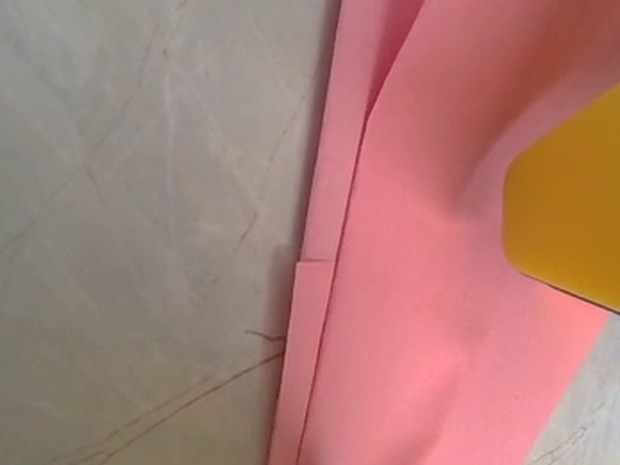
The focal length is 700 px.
Q: Is the spot at pixel column 102, row 346 nearer the camera than the sheet at column 442, row 281, or is it the reverse? Answer in a sentence.
A: The spot at pixel column 102, row 346 is nearer.
Q: How far does the camera sit from the spot at pixel column 552, row 76? Tell me briefly.
A: Close to 11.5 centimeters.
Q: What's the depth to the spot at pixel column 343, row 208? Answer in a sentence.
A: It's roughly 8.8 centimeters from the lens.
Q: Checking: how far is the spot at pixel column 79, row 163 from my camera right now? Tell me briefly.
A: Approximately 6.6 centimeters.
Q: Out of the spot at pixel column 526, row 313 and the spot at pixel column 249, row 306, which one is the farther away? Answer in a sentence.
A: I think the spot at pixel column 526, row 313.
Q: How far away from the viewer does the spot at pixel column 331, row 6 sit? Answer in a sentence.
A: It's 8.3 centimeters away.
Q: Tell me how far it is between the spot at pixel column 79, row 163 and the sheet at column 442, row 281. Tell me briefly.
A: Estimated: 5.7 centimeters.
